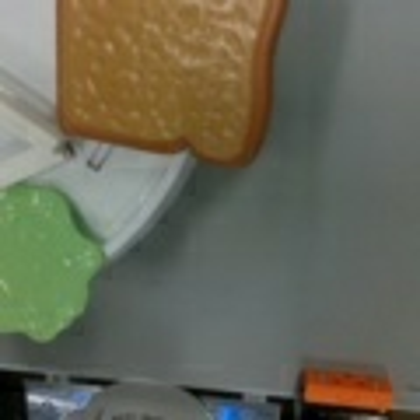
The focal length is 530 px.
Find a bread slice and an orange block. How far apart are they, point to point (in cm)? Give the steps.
Bread slice: pixel (166, 75), depth ~ 19.2 cm
Orange block: pixel (344, 390), depth ~ 35.2 cm
Difference in the image plane ~ 19.1 cm
Depth difference = 35.2 - 19.2 = 16.0 cm
Straight-line distance = sqrt(difference in the image plane**2 + depth difference**2) = sqrt(19.1**2 + 16.0**2) = 24.9 cm
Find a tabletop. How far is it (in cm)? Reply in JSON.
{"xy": [306, 246], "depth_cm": 32.7}
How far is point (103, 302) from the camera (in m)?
0.358
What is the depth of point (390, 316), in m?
0.338
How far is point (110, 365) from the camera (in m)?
0.375
